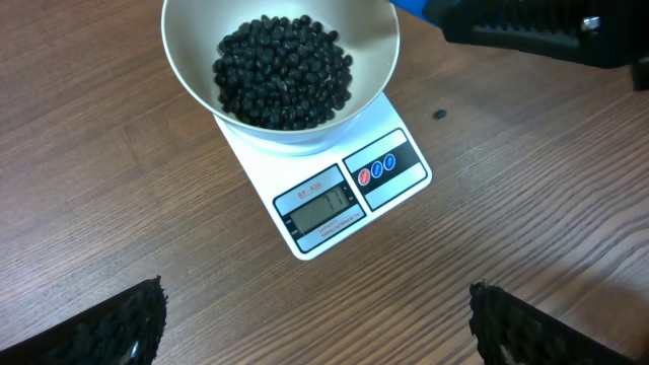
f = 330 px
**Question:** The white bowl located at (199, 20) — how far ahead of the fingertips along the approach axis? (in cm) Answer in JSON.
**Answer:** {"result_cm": 22}

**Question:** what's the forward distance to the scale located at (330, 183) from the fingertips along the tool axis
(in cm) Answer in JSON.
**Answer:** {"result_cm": 20}

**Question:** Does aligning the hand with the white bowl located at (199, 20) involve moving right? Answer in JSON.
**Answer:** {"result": false}

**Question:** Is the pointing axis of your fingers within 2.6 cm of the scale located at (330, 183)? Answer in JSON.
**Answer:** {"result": false}

